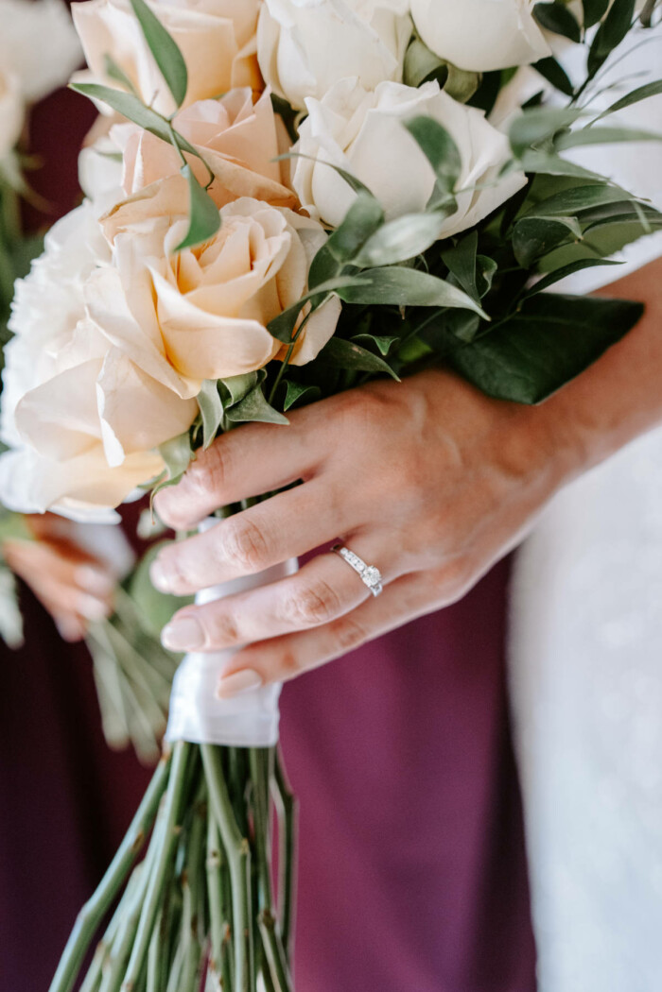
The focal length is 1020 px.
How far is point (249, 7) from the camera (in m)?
0.42
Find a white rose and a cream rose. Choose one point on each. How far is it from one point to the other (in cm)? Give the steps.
White rose: pixel (396, 153), depth ≈ 37.1 cm
Cream rose: pixel (212, 282), depth ≈ 37.8 cm
Difference across the image ≈ 8.2 cm
Depth difference = 37.8 − 37.1 = 0.7 cm
Distance = √(difference across the image² + depth difference²) = √(8.2² + 0.7²) = 8.2 cm
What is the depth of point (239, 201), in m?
0.39
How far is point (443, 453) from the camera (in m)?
0.49
